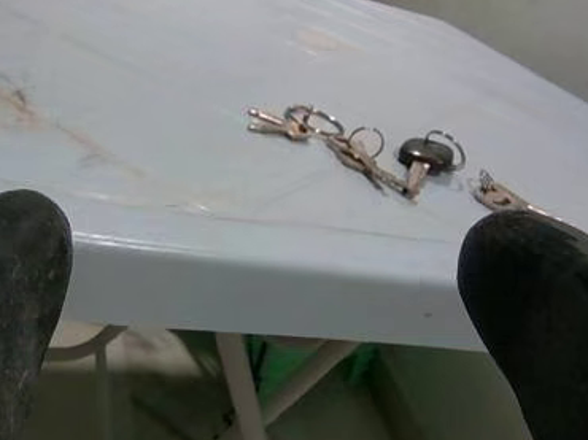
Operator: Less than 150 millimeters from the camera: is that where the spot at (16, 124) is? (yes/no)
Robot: No
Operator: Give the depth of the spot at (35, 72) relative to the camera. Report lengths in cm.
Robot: 35.8 centimeters
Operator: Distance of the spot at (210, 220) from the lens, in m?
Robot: 0.290 meters
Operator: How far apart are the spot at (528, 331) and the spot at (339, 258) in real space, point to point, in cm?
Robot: 21.1 centimeters
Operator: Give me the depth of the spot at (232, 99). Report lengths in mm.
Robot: 423 millimeters
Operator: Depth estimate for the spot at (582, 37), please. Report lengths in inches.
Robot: 38.3 inches
